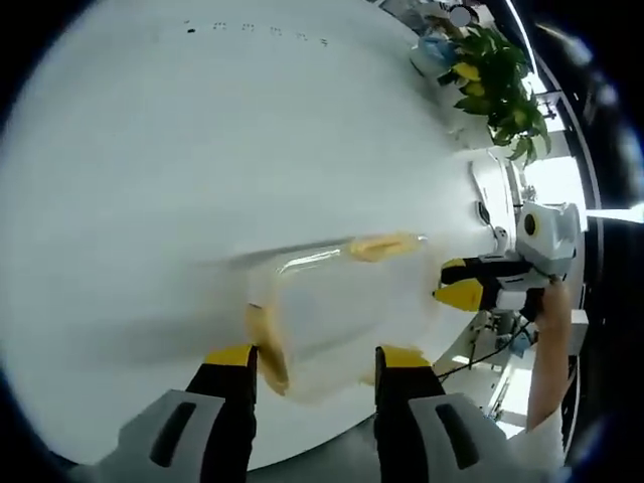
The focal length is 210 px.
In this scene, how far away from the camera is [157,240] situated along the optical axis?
0.134m

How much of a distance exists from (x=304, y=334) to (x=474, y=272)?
0.194 m

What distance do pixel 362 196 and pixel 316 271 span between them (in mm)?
104

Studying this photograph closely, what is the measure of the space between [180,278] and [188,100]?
0.169 meters

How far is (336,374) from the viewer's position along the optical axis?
21.7cm

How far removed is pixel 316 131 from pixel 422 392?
0.243 m

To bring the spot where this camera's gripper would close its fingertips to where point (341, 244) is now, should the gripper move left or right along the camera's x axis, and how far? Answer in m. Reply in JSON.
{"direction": "right", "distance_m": 0.026}

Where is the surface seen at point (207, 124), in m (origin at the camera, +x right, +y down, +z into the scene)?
(-0.103, -0.115, 0.152)

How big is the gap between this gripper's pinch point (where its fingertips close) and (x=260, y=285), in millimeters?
75

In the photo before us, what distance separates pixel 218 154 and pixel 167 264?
10.3 centimetres

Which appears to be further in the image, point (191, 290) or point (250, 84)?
point (250, 84)

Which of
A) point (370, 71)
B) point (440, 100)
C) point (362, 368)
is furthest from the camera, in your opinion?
point (440, 100)

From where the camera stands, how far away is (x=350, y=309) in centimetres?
22.7

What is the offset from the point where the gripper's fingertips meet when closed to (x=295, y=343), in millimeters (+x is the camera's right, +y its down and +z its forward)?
(-21, 42, 69)

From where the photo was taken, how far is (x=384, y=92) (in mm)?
285

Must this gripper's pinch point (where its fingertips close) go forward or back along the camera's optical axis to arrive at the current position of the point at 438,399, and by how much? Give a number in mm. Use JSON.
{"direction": "back", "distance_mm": 70}

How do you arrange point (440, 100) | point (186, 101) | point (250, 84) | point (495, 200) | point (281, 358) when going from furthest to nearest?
point (495, 200) → point (440, 100) → point (250, 84) → point (186, 101) → point (281, 358)

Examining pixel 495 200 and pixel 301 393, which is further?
pixel 495 200

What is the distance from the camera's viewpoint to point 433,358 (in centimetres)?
33.3

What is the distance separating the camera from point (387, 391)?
7.0 cm

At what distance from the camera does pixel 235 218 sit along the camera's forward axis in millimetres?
169

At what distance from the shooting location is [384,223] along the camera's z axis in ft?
0.846

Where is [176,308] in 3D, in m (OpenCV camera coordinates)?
(-0.116, 0.049, 0.140)

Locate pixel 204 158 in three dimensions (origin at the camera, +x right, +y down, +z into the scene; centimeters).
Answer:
(-9.9, -7.8, 15.3)

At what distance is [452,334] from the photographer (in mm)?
374

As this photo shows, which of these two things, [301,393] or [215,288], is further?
[301,393]

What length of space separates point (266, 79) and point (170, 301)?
0.805 feet
